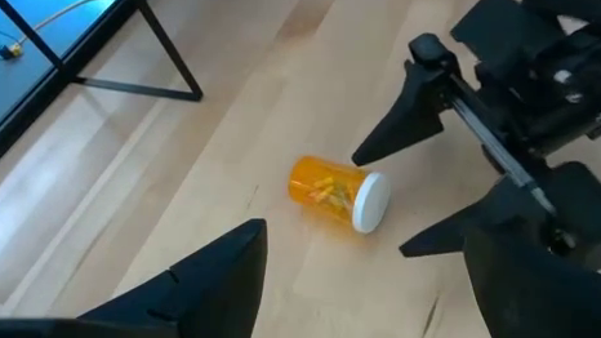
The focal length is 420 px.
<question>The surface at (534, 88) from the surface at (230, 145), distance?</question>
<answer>roughly 27.4cm</answer>
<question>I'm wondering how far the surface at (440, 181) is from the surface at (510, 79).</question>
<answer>roughly 13.6cm</answer>
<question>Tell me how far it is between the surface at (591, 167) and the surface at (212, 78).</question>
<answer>roughly 37.4cm</answer>
